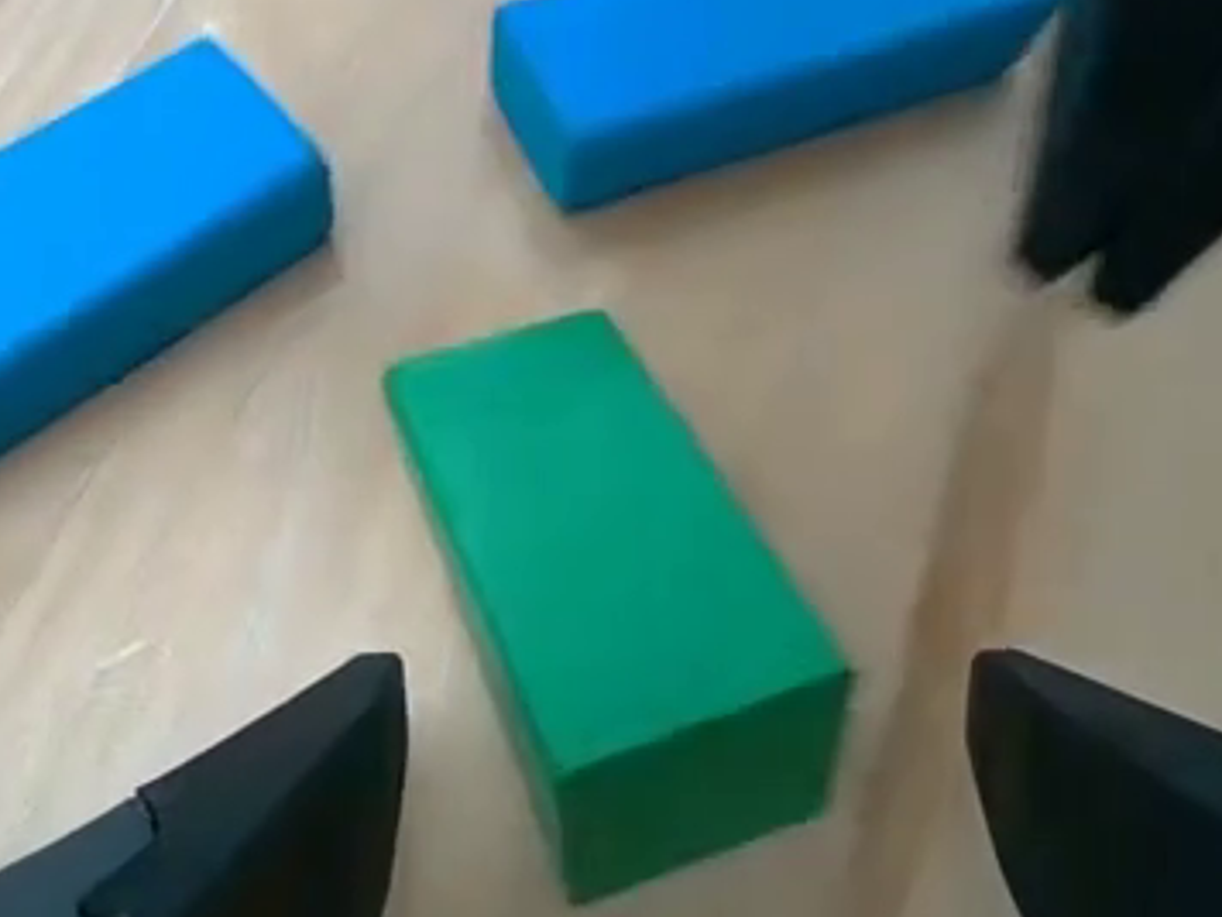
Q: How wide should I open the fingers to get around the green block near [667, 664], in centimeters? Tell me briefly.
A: In reality, the green block near [667, 664] is 2.9 cm wide.
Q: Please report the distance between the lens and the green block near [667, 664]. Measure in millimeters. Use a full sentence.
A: The green block near [667, 664] has a depth from the camera of 101 mm.
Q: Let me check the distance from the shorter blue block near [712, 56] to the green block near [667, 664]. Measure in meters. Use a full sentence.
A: The distance of the shorter blue block near [712, 56] from the green block near [667, 664] is about 0.083 m.
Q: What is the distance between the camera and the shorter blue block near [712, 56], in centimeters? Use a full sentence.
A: The shorter blue block near [712, 56] appears at a camera distance of 14.1 cm.
